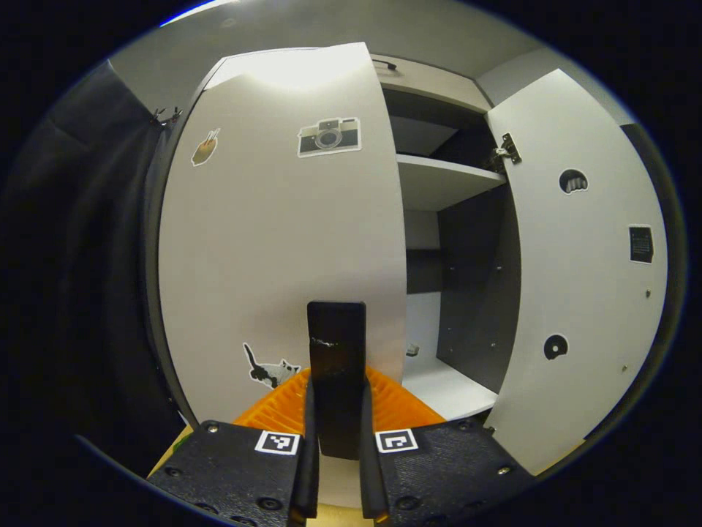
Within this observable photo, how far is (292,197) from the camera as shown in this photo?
0.484ft

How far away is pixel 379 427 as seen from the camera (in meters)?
0.076

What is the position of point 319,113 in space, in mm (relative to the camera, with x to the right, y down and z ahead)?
(-23, -136, 149)

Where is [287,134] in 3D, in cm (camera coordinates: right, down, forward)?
(-4.6, -11.1, 14.7)

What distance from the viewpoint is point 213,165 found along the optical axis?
0.472 feet

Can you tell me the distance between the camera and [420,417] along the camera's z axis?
3.22 inches

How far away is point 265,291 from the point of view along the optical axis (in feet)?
0.479

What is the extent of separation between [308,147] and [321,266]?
0.098 meters

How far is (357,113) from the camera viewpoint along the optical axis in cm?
15.2

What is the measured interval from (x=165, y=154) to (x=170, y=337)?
182 mm

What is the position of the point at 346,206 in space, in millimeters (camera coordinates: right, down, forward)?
(-2, -43, 150)

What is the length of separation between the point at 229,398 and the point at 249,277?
4.90 inches

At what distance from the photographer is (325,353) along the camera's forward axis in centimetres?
10.8

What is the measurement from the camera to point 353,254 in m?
0.148

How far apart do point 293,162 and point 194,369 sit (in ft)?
0.666

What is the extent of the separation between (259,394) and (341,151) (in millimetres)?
221

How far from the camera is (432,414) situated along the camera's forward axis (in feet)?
0.273

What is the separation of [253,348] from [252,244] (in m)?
0.084
